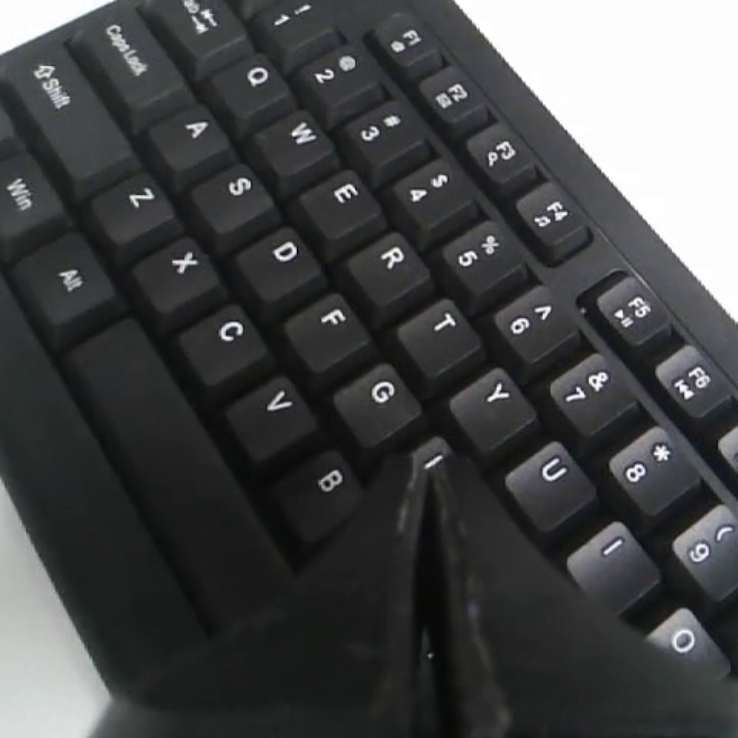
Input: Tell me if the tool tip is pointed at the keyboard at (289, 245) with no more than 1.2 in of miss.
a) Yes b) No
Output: b
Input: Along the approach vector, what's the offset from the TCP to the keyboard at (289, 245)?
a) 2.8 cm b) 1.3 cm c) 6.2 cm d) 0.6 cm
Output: c
